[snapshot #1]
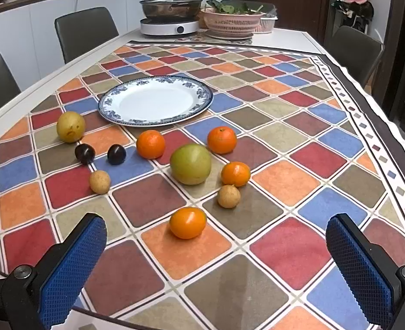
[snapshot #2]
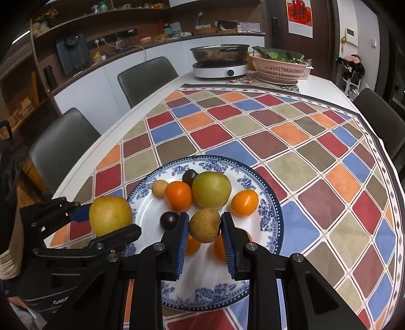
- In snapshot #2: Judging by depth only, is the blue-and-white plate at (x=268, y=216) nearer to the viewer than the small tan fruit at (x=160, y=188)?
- Yes
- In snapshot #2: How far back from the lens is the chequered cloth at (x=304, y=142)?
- About 264mm
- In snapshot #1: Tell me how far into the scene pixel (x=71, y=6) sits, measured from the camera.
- About 1251mm
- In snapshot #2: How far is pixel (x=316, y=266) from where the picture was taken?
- About 129mm
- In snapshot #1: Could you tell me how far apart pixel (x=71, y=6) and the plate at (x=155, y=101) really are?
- About 1309mm
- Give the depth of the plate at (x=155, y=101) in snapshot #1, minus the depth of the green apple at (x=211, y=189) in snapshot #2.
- 318mm
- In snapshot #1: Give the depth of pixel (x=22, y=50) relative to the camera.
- About 984mm
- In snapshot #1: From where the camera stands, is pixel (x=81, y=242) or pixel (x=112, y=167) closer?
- Pixel (x=81, y=242)
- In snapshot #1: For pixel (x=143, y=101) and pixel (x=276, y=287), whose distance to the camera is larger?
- Pixel (x=143, y=101)
